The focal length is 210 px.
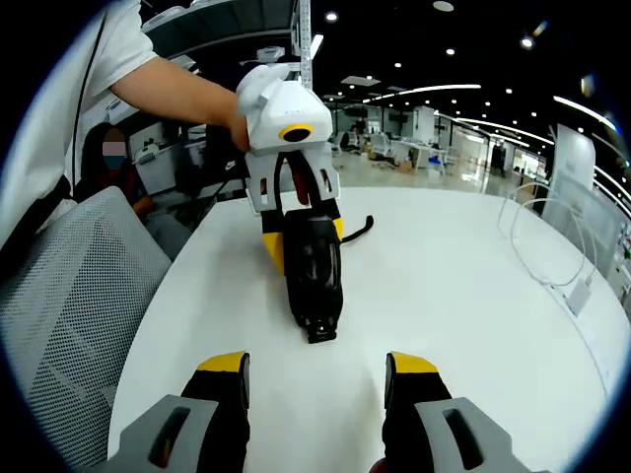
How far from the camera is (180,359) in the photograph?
0.14 metres

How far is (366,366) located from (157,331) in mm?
205

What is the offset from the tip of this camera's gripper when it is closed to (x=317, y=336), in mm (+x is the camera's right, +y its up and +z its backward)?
(-5, -8, -34)

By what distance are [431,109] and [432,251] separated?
5760 millimetres

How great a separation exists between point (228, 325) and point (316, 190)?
0.16m

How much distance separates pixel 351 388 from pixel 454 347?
0.328 ft

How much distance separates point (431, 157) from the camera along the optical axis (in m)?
3.79

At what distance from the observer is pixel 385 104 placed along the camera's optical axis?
4267 mm

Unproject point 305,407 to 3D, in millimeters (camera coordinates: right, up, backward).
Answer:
(-10, -108, -114)

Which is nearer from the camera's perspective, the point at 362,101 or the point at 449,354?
the point at 449,354

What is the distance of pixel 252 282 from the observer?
0.23 meters

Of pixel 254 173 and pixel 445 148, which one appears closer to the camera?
pixel 254 173

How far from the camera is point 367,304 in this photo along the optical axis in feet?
0.64

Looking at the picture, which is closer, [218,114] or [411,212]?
[218,114]

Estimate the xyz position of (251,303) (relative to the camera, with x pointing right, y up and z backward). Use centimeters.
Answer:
(-6.8, -5.3, -20.0)

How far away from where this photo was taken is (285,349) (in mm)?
156

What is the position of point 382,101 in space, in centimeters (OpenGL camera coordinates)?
(164.0, 388.2, -423.6)

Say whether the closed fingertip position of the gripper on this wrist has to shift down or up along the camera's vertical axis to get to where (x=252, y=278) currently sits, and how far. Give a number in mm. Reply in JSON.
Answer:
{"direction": "up", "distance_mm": 30}

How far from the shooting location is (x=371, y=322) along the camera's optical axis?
177 mm

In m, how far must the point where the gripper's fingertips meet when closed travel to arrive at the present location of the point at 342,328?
0.05

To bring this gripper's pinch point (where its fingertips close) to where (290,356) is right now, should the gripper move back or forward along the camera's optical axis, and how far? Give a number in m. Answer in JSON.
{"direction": "forward", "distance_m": 0.026}

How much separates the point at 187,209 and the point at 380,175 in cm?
325.2

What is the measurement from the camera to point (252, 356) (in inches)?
5.87

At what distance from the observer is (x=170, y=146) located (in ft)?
2.81

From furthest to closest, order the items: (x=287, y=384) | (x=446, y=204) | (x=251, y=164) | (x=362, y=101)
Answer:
(x=362, y=101) → (x=446, y=204) → (x=251, y=164) → (x=287, y=384)

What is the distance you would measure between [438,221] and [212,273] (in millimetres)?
397

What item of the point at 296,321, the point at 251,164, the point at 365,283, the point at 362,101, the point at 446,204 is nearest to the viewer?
the point at 296,321
